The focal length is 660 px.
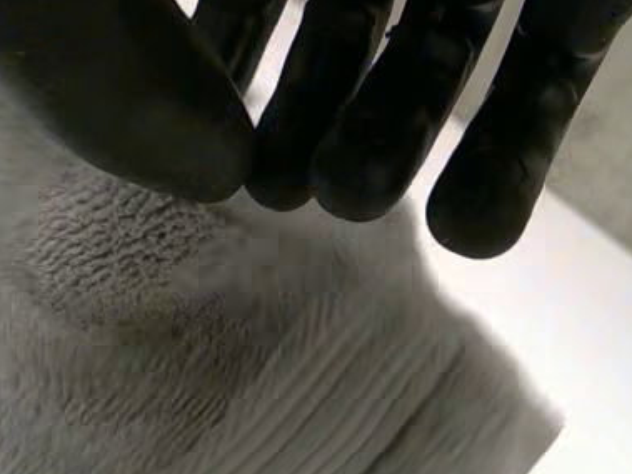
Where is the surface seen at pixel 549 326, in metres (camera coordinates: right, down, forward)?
(0.159, 0.061, 0.456)

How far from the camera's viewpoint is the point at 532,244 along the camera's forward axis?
1.840 ft

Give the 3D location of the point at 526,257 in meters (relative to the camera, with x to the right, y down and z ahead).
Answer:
(0.166, 0.017, 0.532)

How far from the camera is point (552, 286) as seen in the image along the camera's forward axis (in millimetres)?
512

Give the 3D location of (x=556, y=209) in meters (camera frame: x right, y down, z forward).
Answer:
(0.231, -0.026, 0.652)

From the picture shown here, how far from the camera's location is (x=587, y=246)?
61.4 centimetres

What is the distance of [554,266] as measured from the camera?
1.781 ft

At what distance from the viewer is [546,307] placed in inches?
18.85

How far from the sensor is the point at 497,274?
48.5 cm

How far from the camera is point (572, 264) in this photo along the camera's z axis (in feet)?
1.845

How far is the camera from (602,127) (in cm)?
64.5

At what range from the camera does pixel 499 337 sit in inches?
16.36

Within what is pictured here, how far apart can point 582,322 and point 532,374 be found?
110 mm
